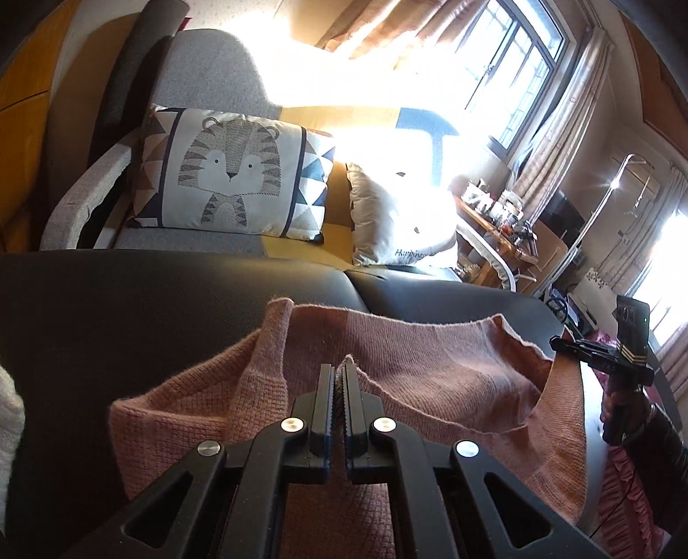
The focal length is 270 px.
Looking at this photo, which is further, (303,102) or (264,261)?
(303,102)

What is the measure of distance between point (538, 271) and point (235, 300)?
2.283 meters

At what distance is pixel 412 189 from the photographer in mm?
880

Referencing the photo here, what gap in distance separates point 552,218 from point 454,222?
1.807 metres

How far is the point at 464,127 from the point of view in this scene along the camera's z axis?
1.038m

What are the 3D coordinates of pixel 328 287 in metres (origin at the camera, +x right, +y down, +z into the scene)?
(-0.019, 0.009, 0.318)

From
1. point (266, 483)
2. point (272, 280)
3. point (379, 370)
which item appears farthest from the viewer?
point (272, 280)

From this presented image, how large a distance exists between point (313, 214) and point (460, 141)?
821 millimetres

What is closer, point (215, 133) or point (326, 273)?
point (326, 273)

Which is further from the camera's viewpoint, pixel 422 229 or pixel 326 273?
pixel 422 229

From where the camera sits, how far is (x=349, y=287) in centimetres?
33.9

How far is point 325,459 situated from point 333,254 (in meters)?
0.696

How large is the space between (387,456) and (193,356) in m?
0.173

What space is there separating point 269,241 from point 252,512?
2.187 feet

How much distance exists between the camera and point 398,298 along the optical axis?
1.197 ft

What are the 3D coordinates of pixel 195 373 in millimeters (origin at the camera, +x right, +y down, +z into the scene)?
(-95, 59, 145)

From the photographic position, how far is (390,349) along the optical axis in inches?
8.67

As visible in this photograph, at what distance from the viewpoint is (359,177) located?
795 millimetres

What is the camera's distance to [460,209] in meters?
1.358

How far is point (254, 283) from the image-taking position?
0.888ft

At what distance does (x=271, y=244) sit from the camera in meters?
0.658

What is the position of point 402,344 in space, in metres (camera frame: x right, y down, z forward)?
(0.052, 0.056, 0.228)

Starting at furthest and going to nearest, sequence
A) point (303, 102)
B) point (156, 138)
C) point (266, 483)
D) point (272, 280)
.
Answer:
1. point (303, 102)
2. point (156, 138)
3. point (272, 280)
4. point (266, 483)
